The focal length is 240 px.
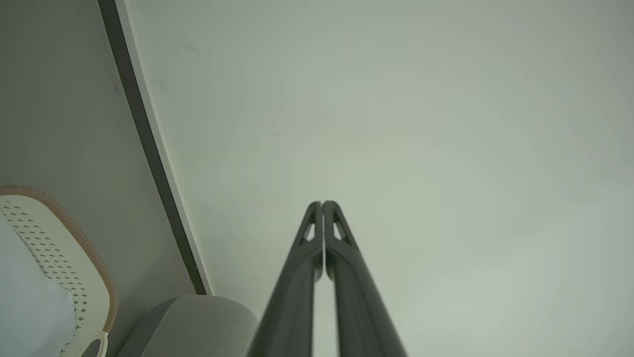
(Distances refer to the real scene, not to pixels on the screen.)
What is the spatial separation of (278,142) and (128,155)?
390 millimetres

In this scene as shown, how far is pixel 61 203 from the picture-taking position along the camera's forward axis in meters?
0.45

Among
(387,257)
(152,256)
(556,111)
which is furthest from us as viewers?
(387,257)

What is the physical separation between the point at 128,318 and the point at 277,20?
0.83m

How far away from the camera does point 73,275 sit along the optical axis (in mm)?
386

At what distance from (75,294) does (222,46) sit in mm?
570

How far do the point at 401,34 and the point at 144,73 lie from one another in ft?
1.99

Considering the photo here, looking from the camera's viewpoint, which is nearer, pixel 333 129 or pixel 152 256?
pixel 333 129

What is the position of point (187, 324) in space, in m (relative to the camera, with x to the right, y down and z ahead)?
(-0.326, 0.340, 0.593)

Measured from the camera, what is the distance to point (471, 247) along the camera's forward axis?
30.99 inches

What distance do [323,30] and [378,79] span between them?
0.16m

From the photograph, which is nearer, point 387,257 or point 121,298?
point 121,298

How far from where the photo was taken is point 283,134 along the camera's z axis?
63.3 centimetres

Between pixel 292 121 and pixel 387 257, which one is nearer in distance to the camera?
pixel 292 121

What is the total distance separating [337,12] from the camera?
1.634 ft

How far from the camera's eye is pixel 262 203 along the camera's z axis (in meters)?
0.74

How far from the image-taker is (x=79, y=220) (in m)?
0.48

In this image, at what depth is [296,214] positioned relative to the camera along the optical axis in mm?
755

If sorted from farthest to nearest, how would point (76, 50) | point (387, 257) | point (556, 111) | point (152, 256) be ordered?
point (387, 257), point (152, 256), point (556, 111), point (76, 50)

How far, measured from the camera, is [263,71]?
1.836 ft

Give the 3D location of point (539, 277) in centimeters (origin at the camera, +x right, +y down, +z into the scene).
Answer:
(80.8, 32.0, 84.1)

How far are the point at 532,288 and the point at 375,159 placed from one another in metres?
0.82

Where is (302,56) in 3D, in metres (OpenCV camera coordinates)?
(-0.034, -0.302, 0.542)
